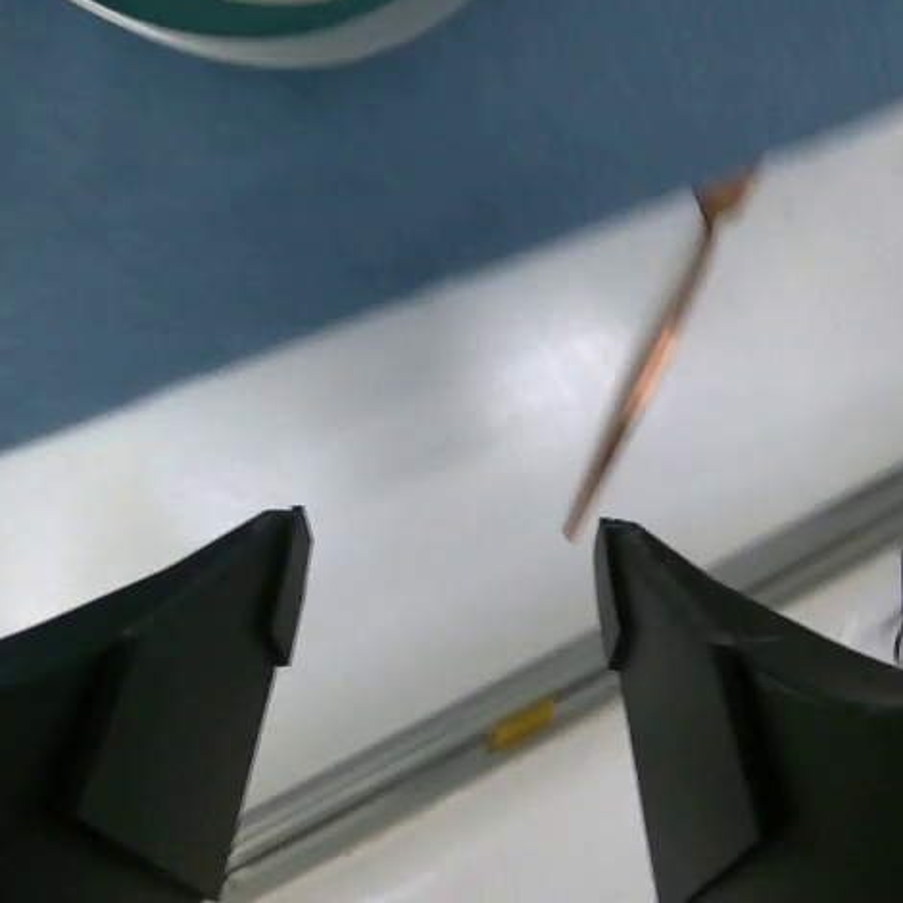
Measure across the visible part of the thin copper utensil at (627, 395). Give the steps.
Physical span ≈ 17.3 cm
Edge pixels: (563, 533), (729, 178)
Apparent span = √((729 - 563)² + (533 - 178)²) = 392 px
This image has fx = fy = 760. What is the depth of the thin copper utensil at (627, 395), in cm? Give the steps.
Distance = focal length · physical span / apparent span = 760 · 17.3 / 392 = 33.5 cm
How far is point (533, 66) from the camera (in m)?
0.27
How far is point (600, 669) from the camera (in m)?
0.40
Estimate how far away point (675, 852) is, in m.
0.10
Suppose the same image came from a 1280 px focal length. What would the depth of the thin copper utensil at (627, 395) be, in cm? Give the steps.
Distance = focal length · physical span / apparent span = 1280 · 17.3 / 392 = 56.5 cm
